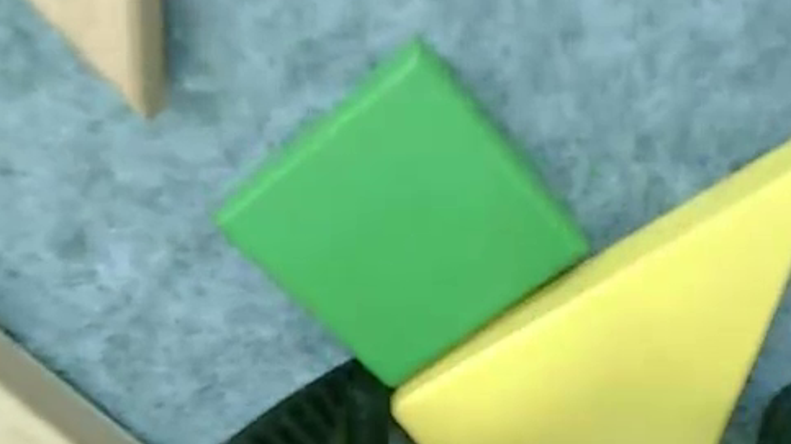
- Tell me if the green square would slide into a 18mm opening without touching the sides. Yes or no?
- No
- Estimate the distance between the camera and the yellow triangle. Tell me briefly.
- Estimated at 100mm.
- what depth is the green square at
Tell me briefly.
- That's 92mm.
